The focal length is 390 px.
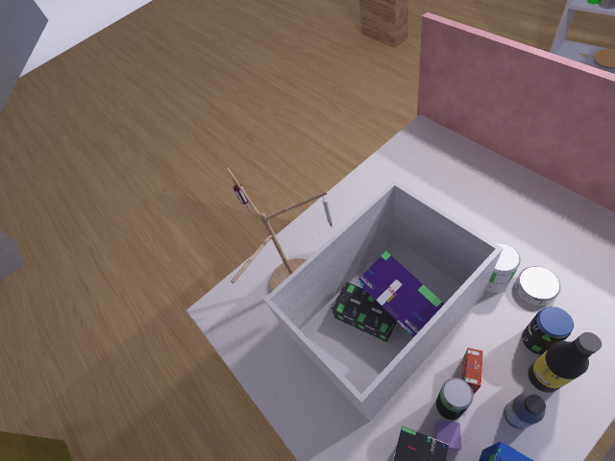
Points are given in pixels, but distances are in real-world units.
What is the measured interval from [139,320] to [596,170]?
2029 millimetres

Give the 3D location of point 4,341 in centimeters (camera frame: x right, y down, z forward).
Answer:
(-166.5, 61.0, 215.2)

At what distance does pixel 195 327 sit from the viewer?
1.980 m

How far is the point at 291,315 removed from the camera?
86.6 cm

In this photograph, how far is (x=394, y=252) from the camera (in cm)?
100.6

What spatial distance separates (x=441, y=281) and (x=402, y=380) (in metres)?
0.266

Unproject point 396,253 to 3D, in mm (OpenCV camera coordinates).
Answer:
(228, 58, 1004)

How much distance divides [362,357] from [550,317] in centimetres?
38.1

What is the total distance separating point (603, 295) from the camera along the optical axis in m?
0.856

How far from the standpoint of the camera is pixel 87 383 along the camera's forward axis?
6.310 ft

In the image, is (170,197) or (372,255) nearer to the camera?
(372,255)

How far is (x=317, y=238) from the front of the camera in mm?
1077

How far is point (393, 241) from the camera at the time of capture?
1.024 meters

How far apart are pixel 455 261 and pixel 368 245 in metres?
0.197

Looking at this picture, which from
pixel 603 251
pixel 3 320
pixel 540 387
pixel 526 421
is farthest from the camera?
pixel 3 320

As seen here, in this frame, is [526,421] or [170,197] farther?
[170,197]

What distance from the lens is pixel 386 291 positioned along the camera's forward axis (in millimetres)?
817
